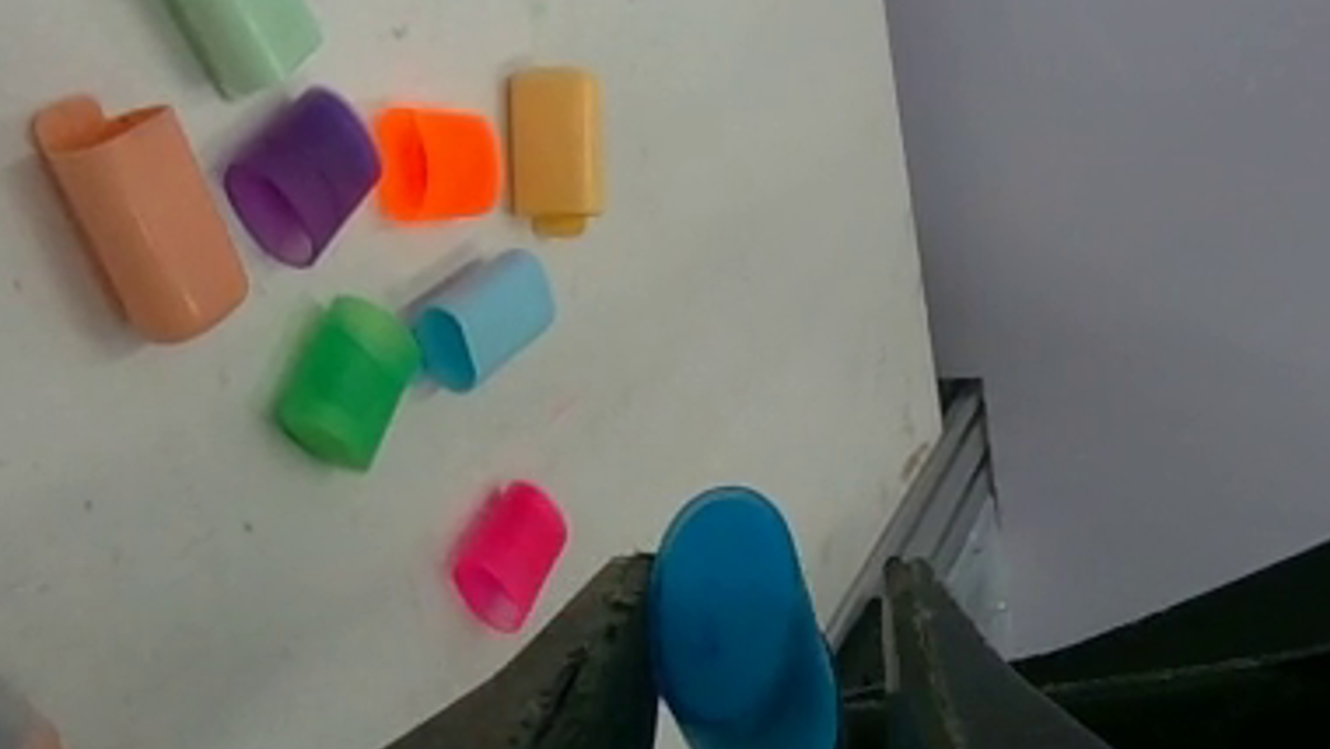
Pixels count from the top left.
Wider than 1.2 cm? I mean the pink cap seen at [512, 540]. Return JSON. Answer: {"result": true}
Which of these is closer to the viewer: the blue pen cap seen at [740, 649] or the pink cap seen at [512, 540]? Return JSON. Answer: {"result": "blue pen cap"}
